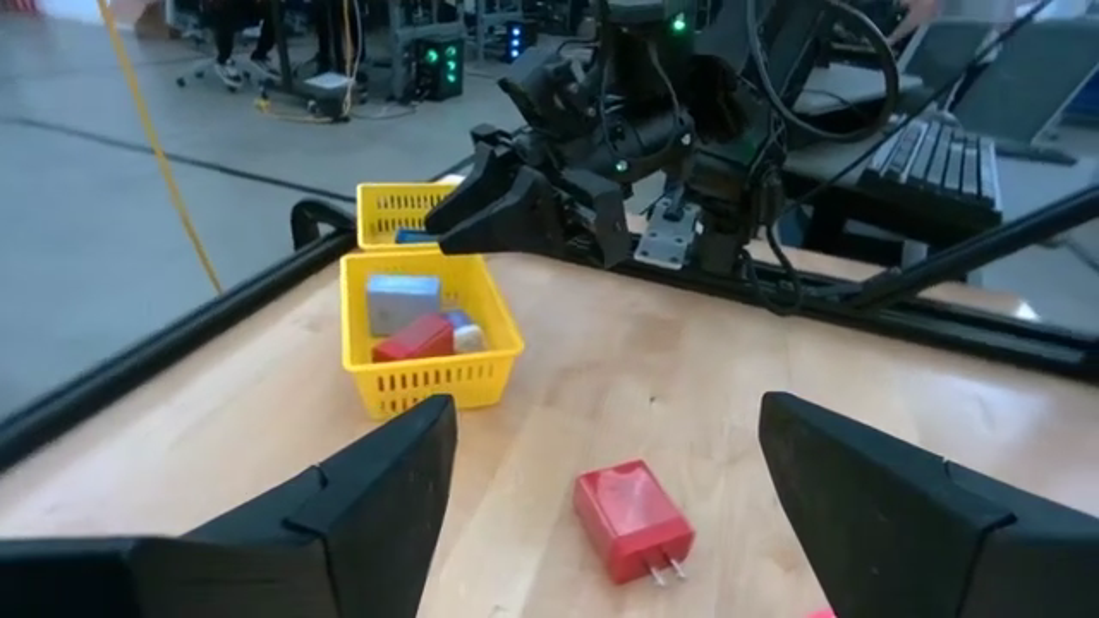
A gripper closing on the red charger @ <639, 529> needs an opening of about 4.7 cm.
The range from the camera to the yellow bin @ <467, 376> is 36.4 cm.
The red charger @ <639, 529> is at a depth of 29.1 cm.
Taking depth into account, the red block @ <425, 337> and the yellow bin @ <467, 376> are 4.6 cm apart.
